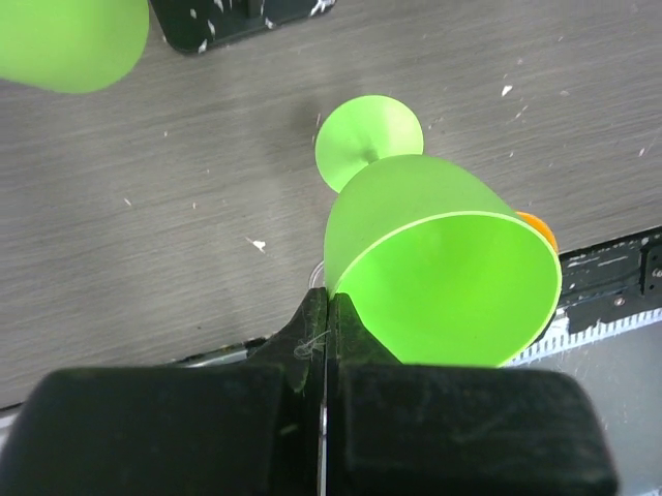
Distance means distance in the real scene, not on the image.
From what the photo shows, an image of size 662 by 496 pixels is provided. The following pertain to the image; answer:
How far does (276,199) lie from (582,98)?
0.324 meters

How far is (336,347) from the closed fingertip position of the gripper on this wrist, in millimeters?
60

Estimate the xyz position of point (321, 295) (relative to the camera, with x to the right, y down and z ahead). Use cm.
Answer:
(-0.3, 1.5, 13.5)

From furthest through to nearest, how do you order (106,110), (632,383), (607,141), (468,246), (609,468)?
(632,383) → (607,141) → (106,110) → (468,246) → (609,468)

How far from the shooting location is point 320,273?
0.414 metres

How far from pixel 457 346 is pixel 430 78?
0.935 ft

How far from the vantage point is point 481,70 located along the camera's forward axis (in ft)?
1.232

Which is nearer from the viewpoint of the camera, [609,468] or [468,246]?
[609,468]

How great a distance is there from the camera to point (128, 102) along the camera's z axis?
0.330m

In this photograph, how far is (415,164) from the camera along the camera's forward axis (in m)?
0.155

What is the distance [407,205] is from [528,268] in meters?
0.059

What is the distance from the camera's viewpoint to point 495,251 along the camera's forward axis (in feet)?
0.551

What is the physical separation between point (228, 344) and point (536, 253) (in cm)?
34.6

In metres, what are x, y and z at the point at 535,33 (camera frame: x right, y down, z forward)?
(0.190, -0.202, 0.373)

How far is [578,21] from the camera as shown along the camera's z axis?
0.377 metres

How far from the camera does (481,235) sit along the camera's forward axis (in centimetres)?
17.4

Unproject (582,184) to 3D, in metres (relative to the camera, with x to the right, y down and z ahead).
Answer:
(0.275, -0.071, 0.438)

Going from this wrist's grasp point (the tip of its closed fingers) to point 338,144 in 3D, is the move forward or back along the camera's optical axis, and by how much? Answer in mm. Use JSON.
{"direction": "forward", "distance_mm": 119}

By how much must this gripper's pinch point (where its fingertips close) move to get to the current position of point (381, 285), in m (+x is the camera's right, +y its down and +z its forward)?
(0.026, 0.000, 0.047)

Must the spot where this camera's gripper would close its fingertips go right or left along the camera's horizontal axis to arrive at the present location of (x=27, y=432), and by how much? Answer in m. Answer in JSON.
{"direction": "left", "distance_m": 0.021}

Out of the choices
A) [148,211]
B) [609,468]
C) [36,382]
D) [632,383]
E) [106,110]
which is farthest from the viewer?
[632,383]

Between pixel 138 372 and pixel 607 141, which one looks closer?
pixel 138 372

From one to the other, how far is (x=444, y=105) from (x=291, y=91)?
0.145 metres

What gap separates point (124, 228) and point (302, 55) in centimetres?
21.9

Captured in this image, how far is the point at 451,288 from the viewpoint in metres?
0.186

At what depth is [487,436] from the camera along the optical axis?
3.1cm
